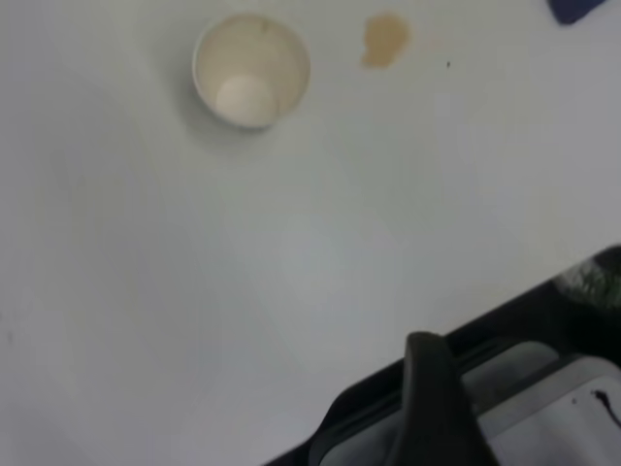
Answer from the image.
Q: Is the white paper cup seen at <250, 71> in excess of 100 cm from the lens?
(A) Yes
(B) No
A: (B)
